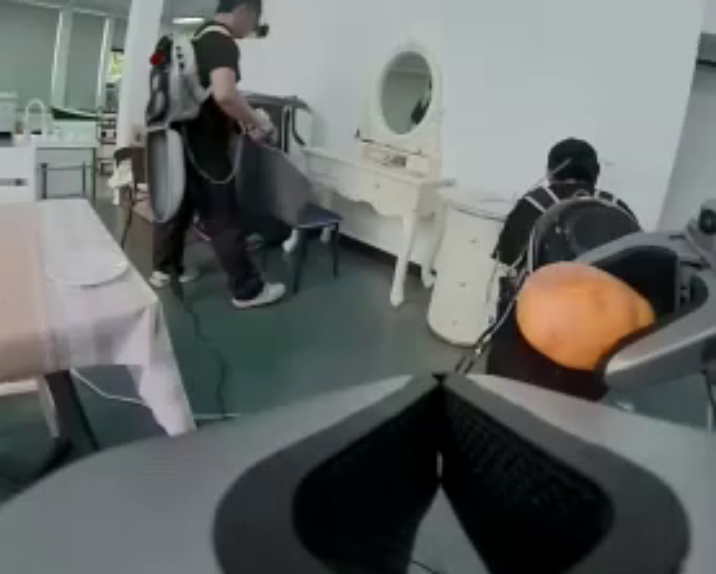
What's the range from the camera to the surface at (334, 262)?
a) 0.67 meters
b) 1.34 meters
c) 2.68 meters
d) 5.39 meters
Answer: c
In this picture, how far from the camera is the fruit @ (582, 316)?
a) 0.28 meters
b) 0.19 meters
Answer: b
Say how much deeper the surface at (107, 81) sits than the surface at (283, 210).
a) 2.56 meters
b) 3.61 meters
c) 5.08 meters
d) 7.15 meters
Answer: b
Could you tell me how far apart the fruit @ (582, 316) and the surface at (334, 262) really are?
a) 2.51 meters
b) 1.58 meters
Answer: a
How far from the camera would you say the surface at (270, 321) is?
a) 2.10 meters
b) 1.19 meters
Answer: a
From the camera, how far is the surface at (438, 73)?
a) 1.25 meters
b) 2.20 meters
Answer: b
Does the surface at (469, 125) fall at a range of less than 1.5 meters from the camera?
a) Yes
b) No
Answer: b
